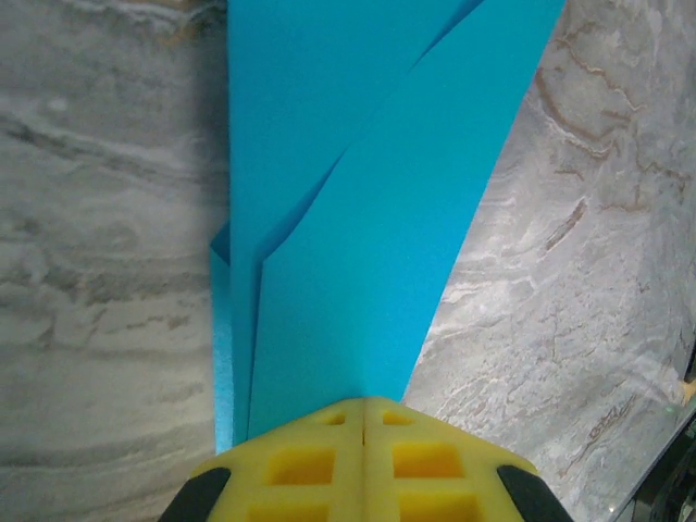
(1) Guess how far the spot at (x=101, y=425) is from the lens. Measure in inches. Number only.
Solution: 2.4
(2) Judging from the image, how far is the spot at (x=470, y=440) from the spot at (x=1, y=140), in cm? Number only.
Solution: 7.7
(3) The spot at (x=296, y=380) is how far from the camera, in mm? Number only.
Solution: 78
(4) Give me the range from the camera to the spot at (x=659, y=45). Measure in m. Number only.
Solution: 0.144
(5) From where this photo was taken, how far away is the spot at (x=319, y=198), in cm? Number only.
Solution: 7.1
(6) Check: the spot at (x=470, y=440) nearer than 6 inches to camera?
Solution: yes
